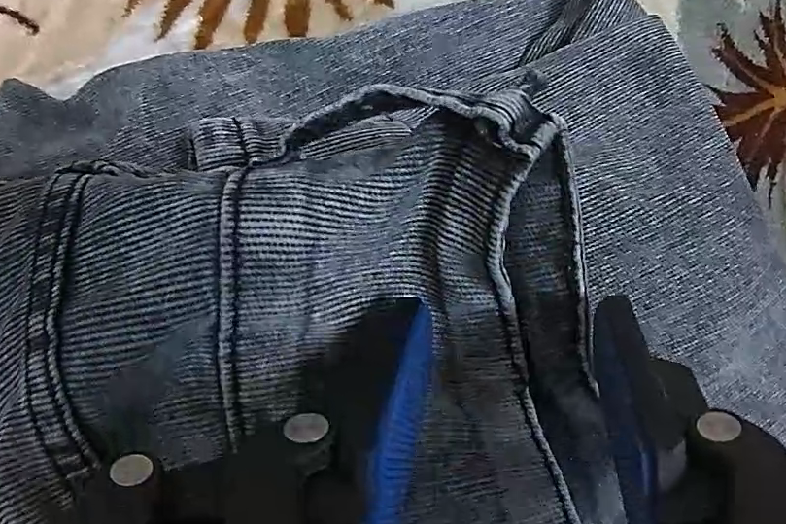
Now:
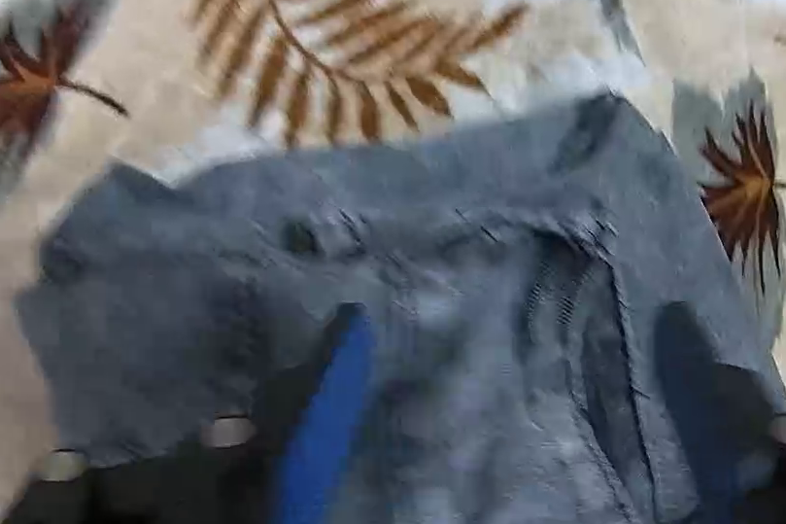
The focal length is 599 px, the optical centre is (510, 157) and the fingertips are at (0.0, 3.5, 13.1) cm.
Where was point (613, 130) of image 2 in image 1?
[594, 14]
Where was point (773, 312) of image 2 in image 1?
out of view
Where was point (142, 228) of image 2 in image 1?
[25, 150]
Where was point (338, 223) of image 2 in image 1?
[224, 129]
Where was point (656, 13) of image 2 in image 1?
out of view
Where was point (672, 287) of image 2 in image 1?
[671, 217]
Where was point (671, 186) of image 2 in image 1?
[673, 85]
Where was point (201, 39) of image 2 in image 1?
out of view
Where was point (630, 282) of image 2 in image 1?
[608, 208]
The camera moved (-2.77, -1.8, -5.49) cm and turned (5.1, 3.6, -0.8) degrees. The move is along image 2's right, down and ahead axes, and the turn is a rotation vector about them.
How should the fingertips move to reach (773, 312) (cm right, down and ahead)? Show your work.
Same point in image 1: out of view, so can't triangulate
Depth ≈ 27.7 cm
Right of the camera ≈ 13.4 cm
Down from the camera ≈ 7.9 cm
Offset = (right, down, depth) − fingertips = (13.4, 7.9, 27.7) − (0.0, 3.5, 13.1) = (13.4, 4.4, 14.6) cm
Between the fingers? no
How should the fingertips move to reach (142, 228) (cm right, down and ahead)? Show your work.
Same point in image 1: (25, 150)
Lens distortion: too large to triangulate
Depth ≈ 18.8 cm
Right of the camera ≈ -13.5 cm
Down from the camera ≈ 2.6 cm
Offset = (right, down, depth) − fingertips = (-13.5, 2.6, 18.8) − (0.0, 3.5, 13.1) = (-13.5, -0.9, 5.7) cm
Between the fingers? no
